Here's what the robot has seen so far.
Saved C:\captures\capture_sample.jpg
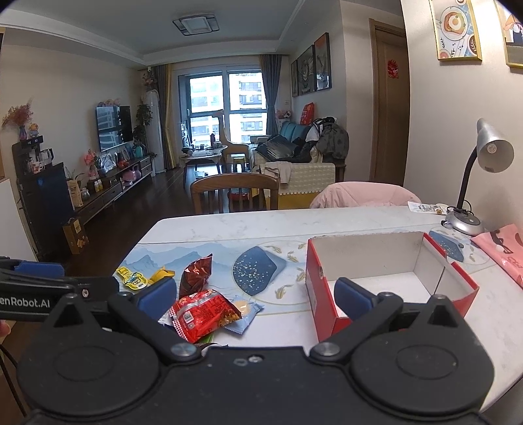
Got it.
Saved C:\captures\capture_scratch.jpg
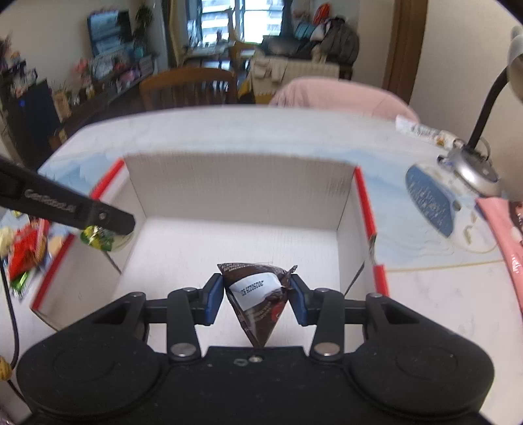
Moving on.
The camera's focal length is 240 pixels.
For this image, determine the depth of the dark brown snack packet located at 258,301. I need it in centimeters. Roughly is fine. 12 centimeters
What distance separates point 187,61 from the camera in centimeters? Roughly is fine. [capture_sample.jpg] 405 centimeters
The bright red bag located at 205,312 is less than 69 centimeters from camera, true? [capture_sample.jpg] yes
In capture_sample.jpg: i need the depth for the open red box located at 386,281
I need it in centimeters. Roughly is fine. 47 centimeters
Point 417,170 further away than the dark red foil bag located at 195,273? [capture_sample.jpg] yes
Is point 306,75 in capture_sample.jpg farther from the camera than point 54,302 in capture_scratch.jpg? yes
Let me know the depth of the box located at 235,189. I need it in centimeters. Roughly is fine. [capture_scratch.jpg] 29 centimeters
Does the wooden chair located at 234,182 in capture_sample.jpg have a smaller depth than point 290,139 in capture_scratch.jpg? no
